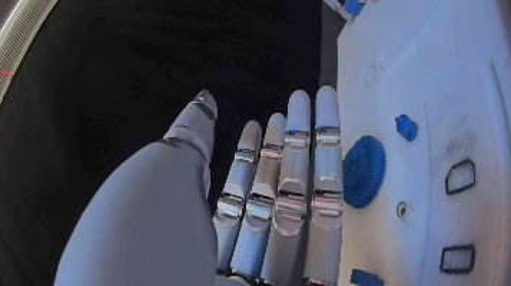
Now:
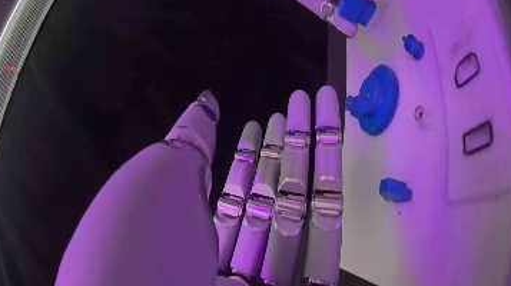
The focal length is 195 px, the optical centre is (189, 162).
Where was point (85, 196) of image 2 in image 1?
[69, 213]
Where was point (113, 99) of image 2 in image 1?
[103, 119]
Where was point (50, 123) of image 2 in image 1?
[39, 134]
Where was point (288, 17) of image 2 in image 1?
[282, 52]
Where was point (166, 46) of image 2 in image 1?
[158, 71]
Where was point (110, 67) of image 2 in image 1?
[102, 86]
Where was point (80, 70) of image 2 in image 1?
[72, 85]
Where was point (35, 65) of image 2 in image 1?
[28, 71]
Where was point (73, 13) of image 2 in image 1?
[70, 24]
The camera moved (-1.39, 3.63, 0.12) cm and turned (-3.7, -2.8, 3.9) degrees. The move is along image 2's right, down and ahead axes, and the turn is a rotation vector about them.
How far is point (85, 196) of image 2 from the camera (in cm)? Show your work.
Match in image 1: (69, 213)
Lens distortion: too large to triangulate
Depth by eye ~ 62.9 cm
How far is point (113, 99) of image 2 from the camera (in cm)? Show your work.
Match in image 1: (103, 119)
Lens distortion: too large to triangulate
Depth by eye ~ 65.1 cm
